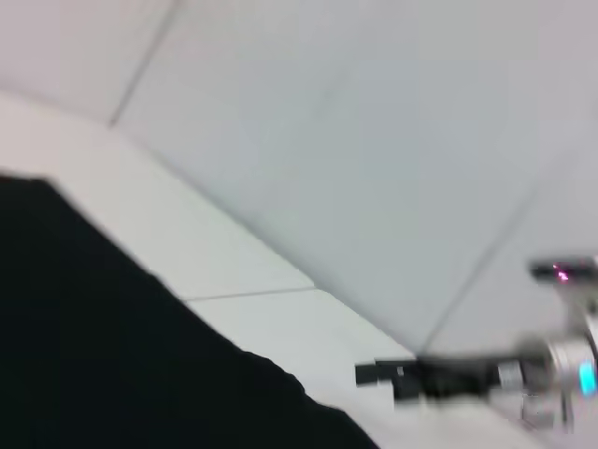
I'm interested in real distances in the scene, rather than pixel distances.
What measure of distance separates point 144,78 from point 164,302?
24.83 inches

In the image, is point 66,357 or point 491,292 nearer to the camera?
point 66,357

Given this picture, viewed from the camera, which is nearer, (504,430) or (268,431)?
(268,431)

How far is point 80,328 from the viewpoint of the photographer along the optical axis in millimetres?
457

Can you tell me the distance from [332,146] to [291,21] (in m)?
0.23

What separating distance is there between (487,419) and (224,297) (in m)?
0.41

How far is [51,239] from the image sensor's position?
1.845 feet

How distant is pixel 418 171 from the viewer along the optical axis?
87.2 cm

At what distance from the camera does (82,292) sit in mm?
508

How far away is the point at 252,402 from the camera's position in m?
0.49

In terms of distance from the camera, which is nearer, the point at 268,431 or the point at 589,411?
the point at 268,431

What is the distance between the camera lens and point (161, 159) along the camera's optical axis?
1056mm

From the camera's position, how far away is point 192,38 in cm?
104.0

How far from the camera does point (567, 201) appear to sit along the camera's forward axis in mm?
786

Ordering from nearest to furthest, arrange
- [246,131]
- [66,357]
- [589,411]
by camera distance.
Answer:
[66,357]
[589,411]
[246,131]

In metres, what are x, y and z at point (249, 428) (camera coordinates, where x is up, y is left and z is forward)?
(-0.158, 0.034, 0.450)

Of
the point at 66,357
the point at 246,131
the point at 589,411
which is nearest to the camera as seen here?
the point at 66,357

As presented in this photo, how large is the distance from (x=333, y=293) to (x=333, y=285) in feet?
0.04

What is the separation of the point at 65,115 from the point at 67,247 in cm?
47.8

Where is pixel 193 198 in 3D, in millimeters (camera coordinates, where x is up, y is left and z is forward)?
(48, 167, 960)

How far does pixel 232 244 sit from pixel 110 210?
0.20 metres

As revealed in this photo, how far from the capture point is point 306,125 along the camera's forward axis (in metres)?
0.95

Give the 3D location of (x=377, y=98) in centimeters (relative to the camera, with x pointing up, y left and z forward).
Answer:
(20.4, -13.4, 90.6)
